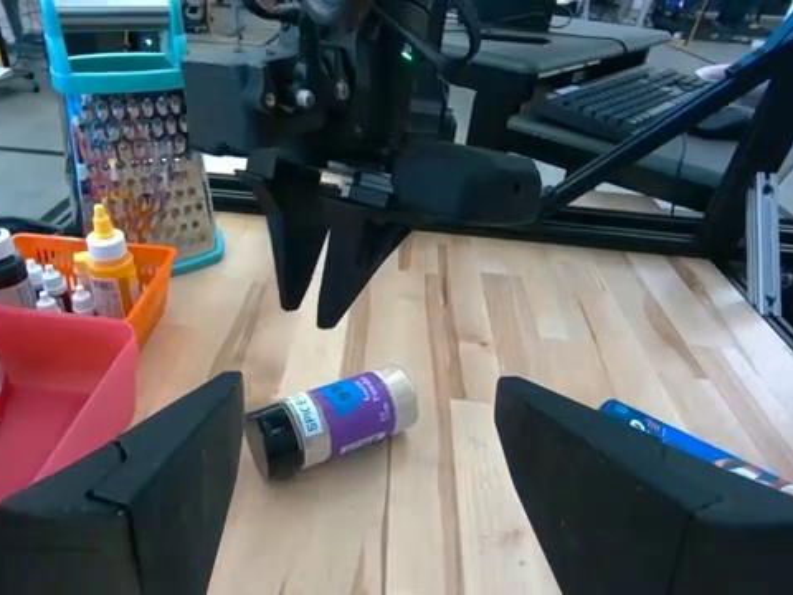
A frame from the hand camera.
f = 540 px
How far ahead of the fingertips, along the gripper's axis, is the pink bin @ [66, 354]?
257 mm
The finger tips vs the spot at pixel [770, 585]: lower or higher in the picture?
higher
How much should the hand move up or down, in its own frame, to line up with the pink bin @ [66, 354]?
down 114 mm
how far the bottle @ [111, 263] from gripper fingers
343 mm
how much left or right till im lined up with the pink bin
left 199 mm
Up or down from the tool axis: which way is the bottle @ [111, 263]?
down
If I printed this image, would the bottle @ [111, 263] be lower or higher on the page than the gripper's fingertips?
higher
